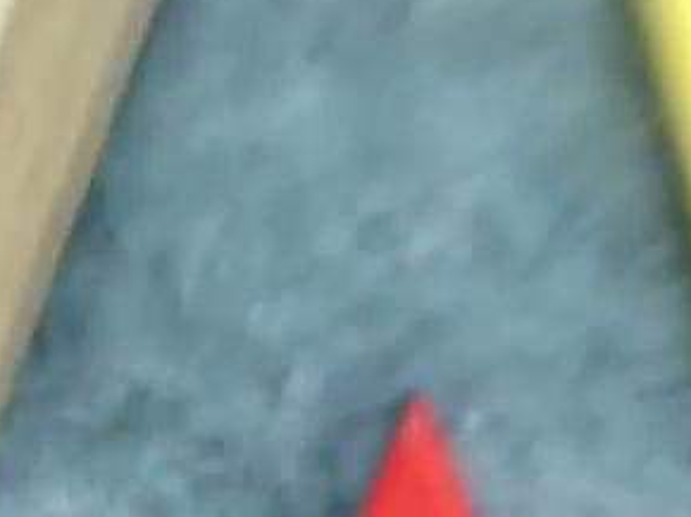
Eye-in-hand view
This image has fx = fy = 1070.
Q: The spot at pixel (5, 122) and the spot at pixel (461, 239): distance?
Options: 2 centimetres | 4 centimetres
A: 4 centimetres
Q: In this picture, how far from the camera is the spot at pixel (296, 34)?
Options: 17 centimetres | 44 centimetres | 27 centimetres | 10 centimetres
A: 10 centimetres
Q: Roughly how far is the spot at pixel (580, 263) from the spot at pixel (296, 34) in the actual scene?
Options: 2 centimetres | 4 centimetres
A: 4 centimetres
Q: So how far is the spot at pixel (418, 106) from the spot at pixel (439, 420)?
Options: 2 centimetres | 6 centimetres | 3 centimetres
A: 3 centimetres
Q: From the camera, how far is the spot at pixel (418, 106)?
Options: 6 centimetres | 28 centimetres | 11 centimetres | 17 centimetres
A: 11 centimetres
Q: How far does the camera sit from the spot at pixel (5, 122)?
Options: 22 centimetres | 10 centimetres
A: 10 centimetres
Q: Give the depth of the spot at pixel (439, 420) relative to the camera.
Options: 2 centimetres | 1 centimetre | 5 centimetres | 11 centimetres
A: 11 centimetres
